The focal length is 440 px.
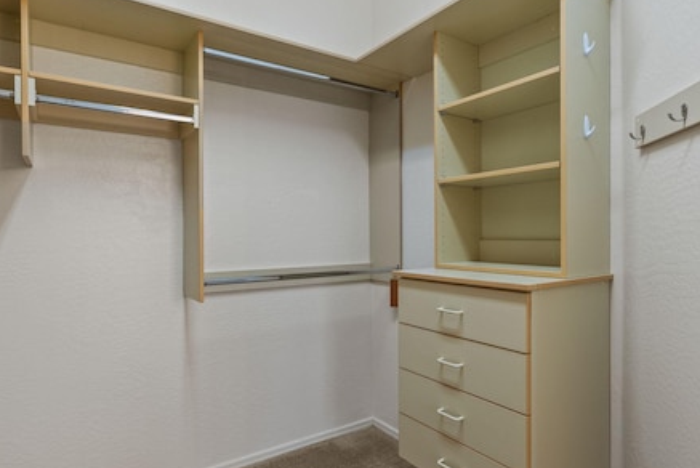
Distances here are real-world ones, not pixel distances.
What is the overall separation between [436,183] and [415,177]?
60cm

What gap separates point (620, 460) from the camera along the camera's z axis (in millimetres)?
1477

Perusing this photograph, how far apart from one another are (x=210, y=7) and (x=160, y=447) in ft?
7.15

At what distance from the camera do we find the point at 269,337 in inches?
96.9

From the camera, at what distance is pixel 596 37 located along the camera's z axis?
1.49 meters

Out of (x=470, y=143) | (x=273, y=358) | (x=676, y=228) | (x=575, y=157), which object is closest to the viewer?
(x=676, y=228)

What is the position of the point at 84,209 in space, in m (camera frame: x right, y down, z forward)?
(-1.17, -0.11, 1.99)

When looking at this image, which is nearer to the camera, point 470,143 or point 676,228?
point 676,228

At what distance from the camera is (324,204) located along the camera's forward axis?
2.68 m

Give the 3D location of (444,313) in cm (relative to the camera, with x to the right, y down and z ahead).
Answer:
(34, 28, 153)

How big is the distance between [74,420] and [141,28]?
1731 mm

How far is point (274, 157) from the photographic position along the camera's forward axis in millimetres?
2505

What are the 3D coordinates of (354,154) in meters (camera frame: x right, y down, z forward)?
(0.04, -0.50, 2.79)

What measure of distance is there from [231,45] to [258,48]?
125 millimetres

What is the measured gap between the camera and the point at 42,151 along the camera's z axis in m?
1.91

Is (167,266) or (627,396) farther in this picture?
(167,266)

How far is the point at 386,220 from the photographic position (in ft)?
8.88

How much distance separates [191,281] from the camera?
6.95 ft

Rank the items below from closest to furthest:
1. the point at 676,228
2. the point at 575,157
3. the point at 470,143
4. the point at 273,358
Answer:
the point at 676,228
the point at 575,157
the point at 470,143
the point at 273,358

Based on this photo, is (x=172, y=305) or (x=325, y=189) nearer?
(x=172, y=305)

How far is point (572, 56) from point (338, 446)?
2276 mm

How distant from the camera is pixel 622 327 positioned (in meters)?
1.49

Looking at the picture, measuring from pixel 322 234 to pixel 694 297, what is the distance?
1.90 metres
